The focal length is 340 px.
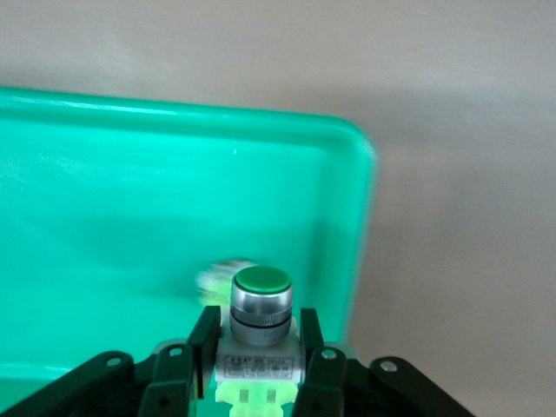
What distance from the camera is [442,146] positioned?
9.19 inches

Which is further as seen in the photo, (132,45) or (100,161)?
(100,161)

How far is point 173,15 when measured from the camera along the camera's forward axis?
20.1cm

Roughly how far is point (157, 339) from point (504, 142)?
0.302 metres

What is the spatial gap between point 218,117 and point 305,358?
137mm

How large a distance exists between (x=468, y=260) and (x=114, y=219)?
270mm

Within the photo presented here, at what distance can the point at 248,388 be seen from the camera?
14.3 centimetres

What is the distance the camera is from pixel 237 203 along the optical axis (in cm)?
23.9

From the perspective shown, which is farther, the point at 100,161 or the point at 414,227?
the point at 414,227

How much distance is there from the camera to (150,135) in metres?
0.222

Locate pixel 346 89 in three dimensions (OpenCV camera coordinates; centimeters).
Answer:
(4.3, -8.0, 21.9)

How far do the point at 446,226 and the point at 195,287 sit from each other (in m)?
0.197

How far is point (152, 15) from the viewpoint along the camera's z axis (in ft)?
0.659

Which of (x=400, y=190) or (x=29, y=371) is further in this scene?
(x=29, y=371)

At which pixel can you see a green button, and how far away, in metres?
(261, 327), 0.140 metres

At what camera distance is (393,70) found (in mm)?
216

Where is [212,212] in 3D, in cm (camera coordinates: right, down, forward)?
(-4.9, 0.0, 24.1)

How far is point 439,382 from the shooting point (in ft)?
0.991
